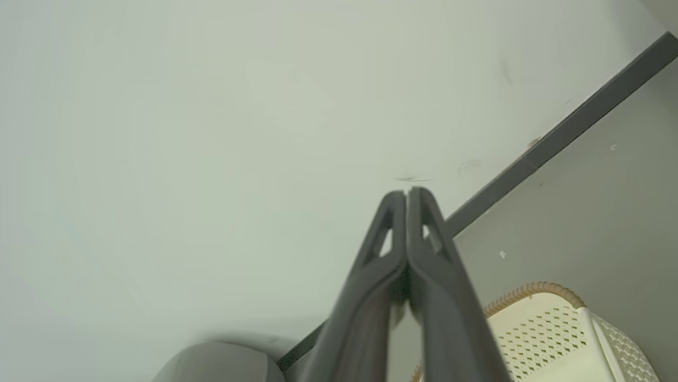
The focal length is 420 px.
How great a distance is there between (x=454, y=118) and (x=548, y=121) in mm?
152

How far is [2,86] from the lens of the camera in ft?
2.21

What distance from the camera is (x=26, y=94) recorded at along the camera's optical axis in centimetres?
68.1

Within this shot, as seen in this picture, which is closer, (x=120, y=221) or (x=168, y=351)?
(x=120, y=221)

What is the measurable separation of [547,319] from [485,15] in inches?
15.19

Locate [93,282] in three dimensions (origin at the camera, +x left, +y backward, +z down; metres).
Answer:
(0.594, -1.096, 0.223)

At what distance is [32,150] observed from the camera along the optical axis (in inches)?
29.00

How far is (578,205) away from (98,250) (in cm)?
98.3

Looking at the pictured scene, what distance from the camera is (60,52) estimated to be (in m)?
0.62

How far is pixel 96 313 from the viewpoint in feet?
3.99

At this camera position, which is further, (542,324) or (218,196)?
(218,196)

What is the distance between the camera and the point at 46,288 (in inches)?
43.17

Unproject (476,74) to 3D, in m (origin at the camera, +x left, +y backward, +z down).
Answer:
(-0.200, -0.592, -0.171)

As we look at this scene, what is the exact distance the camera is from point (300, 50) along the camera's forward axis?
0.59 metres

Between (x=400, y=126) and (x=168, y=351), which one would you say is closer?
(x=400, y=126)

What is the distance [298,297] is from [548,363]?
27.23 inches

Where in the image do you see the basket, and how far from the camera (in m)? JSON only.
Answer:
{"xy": [565, 350], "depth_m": 0.497}

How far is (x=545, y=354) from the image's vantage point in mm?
512
